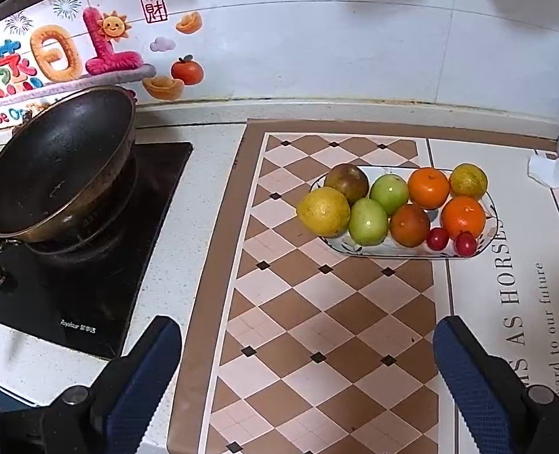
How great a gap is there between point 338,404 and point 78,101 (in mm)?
630

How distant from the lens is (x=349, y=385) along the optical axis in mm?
387

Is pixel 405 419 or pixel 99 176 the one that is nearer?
pixel 405 419

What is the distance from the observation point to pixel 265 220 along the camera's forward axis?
0.536 meters

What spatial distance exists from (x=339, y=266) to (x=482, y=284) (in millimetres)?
201

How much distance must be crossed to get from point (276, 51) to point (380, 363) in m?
0.495

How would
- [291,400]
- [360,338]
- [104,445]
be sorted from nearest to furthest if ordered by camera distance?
[104,445] < [291,400] < [360,338]

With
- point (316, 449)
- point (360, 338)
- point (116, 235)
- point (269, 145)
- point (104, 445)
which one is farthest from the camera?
point (269, 145)

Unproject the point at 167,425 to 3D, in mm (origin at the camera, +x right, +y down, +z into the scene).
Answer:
(-139, 239, 379)

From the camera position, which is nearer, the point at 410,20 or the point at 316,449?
the point at 316,449

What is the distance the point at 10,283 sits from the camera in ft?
1.687

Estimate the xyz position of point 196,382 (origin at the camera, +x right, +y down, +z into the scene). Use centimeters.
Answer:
(-10.4, 19.0, 40.8)

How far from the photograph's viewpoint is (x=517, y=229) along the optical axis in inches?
18.60

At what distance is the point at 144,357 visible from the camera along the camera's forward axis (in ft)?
0.307

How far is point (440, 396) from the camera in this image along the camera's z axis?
36.1 centimetres

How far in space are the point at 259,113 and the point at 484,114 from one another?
0.422 metres

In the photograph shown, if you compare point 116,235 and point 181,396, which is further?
point 116,235

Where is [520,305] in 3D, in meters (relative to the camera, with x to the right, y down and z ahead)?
(0.323, 0.109, 0.405)

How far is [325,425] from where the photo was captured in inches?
14.30

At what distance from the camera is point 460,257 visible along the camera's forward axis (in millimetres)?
434

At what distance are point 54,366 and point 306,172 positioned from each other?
0.499 meters

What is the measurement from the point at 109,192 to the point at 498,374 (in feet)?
1.630

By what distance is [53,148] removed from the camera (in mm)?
565
